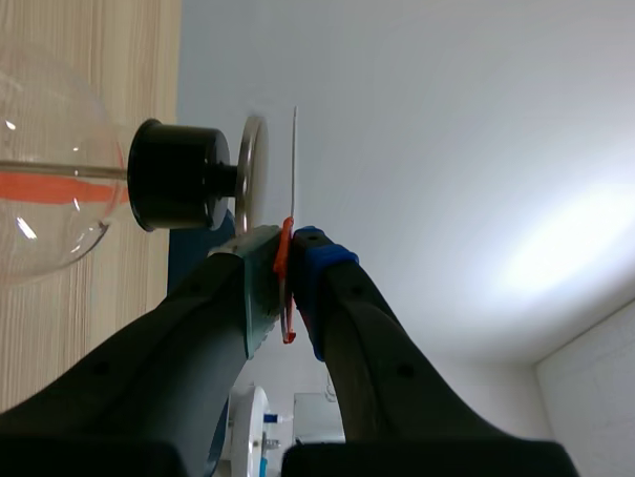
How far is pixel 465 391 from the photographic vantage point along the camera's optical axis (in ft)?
8.727

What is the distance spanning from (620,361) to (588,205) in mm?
1120

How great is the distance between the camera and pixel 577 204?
1.404m

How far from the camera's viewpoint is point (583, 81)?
1.022 meters

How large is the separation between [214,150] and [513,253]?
1.739m

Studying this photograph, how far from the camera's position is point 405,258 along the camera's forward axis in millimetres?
1715

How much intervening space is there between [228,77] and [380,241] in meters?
0.865

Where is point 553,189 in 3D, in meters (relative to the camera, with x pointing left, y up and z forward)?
(-0.792, 0.164, 1.347)

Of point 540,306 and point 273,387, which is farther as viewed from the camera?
point 273,387

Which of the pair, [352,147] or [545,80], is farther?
[352,147]

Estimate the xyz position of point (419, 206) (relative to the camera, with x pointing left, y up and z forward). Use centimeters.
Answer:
(-35.7, 11.3, 143.6)

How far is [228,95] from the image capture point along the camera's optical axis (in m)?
1.061

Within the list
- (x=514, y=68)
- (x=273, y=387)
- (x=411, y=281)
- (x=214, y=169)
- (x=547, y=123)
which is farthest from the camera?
(x=273, y=387)

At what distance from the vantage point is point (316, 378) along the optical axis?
8.840 ft

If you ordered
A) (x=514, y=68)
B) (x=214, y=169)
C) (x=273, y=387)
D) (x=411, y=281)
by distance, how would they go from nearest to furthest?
(x=214, y=169)
(x=514, y=68)
(x=411, y=281)
(x=273, y=387)

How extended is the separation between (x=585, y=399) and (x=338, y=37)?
7.836 ft

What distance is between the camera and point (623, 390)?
6.524 ft

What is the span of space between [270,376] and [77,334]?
2.513 m

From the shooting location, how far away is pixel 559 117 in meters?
1.112

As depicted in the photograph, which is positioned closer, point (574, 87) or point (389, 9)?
point (389, 9)

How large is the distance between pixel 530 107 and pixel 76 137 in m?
1.128

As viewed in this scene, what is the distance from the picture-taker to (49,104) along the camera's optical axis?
0.272 m

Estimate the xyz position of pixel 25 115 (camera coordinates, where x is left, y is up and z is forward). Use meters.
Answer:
(0.177, 0.075, 0.250)
